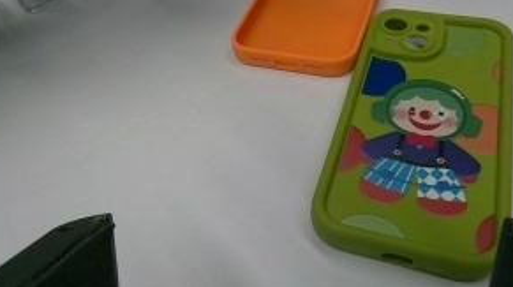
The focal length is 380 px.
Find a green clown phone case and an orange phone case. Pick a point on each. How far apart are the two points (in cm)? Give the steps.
Green clown phone case: at (411, 205), depth ≈ 15.5 cm
Orange phone case: at (302, 25), depth ≈ 23.9 cm
Difference in the image plane ≈ 11.6 cm
Depth difference = 23.9 - 15.5 = 8.4 cm
Total distance = sqrt(difference in the image plane^2 + depth difference^2) = sqrt(11.6^2 + 8.4^2) = 14.3 cm
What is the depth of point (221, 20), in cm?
25.7
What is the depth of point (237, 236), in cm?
16.8
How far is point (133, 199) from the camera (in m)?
0.19
